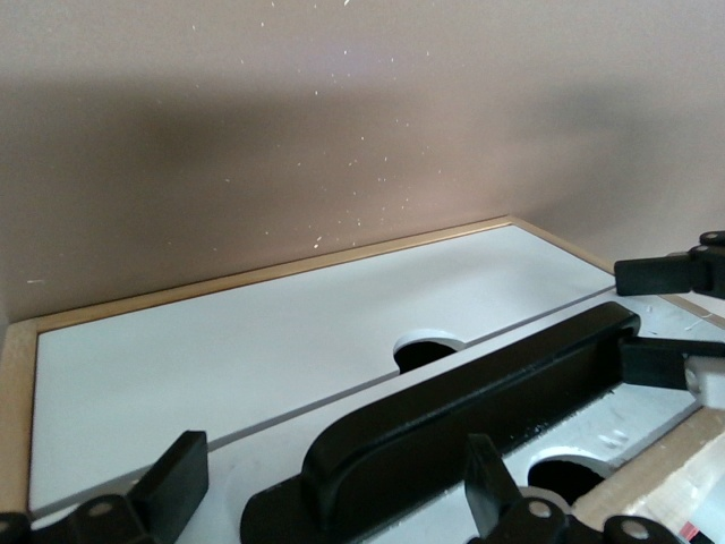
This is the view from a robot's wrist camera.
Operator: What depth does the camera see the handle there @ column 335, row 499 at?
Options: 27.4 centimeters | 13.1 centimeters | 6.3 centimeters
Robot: 13.1 centimeters
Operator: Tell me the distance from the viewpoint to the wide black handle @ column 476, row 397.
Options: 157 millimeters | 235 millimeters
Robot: 157 millimeters
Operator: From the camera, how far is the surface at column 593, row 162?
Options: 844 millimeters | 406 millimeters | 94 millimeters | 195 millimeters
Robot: 406 millimeters
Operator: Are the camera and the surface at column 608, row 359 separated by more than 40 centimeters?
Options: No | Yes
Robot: No
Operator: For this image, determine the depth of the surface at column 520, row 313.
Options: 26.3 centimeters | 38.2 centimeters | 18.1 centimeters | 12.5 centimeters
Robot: 26.3 centimeters
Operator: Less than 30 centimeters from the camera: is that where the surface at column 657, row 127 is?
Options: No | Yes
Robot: No
